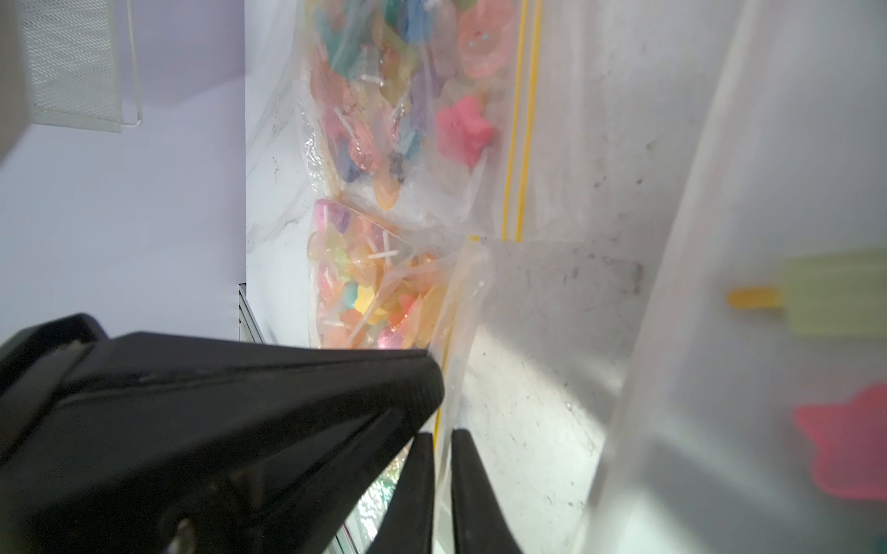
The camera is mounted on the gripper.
Input: offset fingertips→the ziploc bag near (404, 68), gripper frame, all three axes
a) left: 16 millimeters, up: 102 millimeters, forward: 105 millimeters
b) left: 16 millimeters, down: 102 millimeters, forward: 105 millimeters
Output: a) left: 16 millimeters, up: 102 millimeters, forward: 105 millimeters
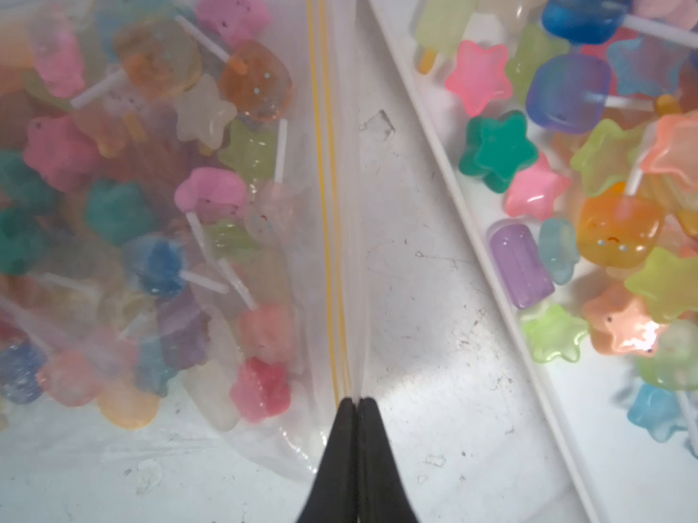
Input: offset fingertips→the white tray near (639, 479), gripper frame, all three axes
a) right: 107 millimeters, down: 45 millimeters, forward: 7 millimeters
b) left: 107 millimeters, up: 45 millimeters, forward: 7 millimeters
c) left: 107 millimeters, down: 45 millimeters, forward: 7 millimeters
d) right: 107 millimeters, up: 45 millimeters, forward: 7 millimeters
Output: a) right: 107 millimeters, down: 45 millimeters, forward: 7 millimeters
